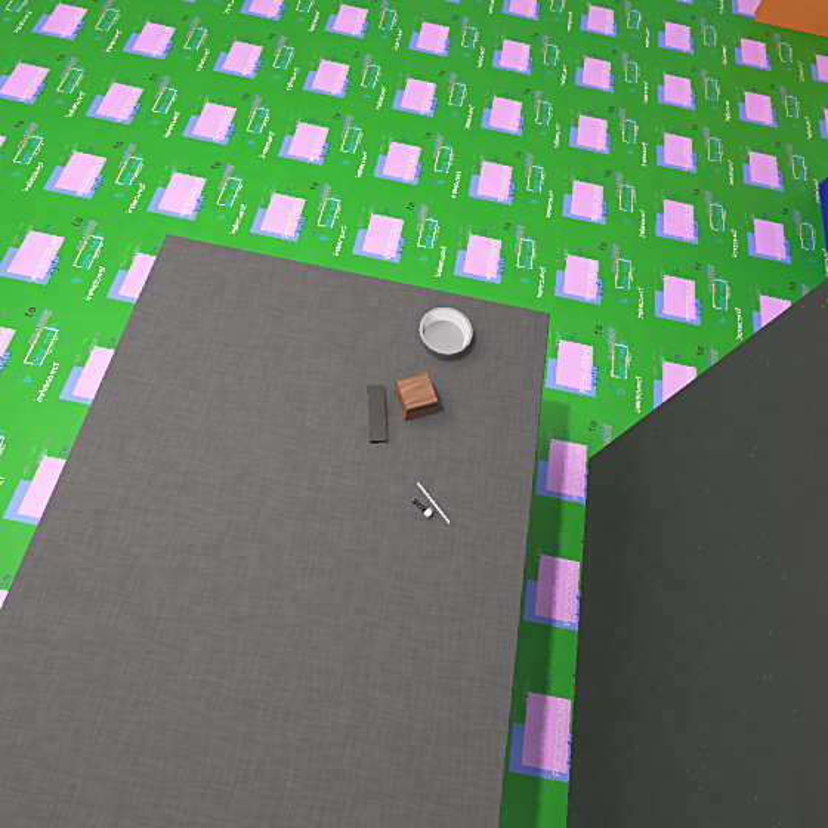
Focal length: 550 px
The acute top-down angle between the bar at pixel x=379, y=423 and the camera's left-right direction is 86 deg.
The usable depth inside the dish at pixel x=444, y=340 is 2.3 centimeters.
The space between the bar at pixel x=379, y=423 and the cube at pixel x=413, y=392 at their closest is 1.7 centimeters.
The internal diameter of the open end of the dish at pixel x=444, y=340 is 7.3 centimeters.
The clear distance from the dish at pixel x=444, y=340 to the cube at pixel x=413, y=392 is 4.6 centimeters.
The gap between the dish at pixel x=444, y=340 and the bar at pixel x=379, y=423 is 8.8 centimeters.
